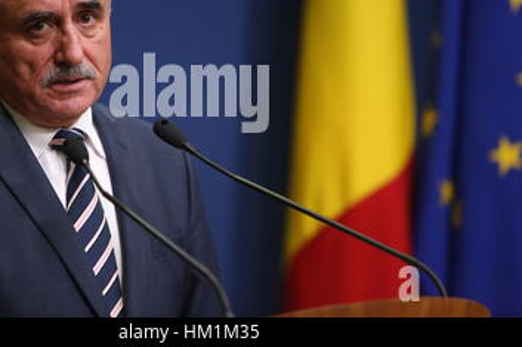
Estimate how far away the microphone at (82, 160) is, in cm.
544.8
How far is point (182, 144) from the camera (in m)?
5.559
